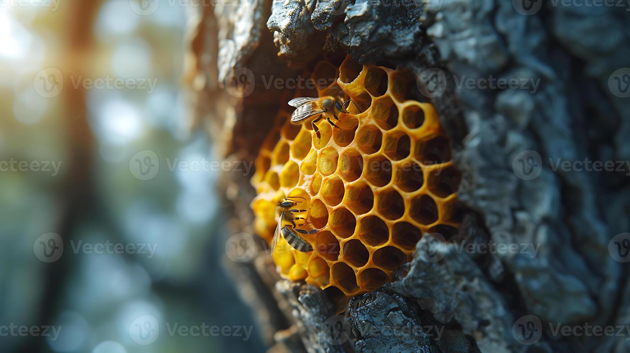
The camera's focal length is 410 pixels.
Tell me how long the honey bee at (x=317, y=108) is, end to end.

Probably 0.013 metres.

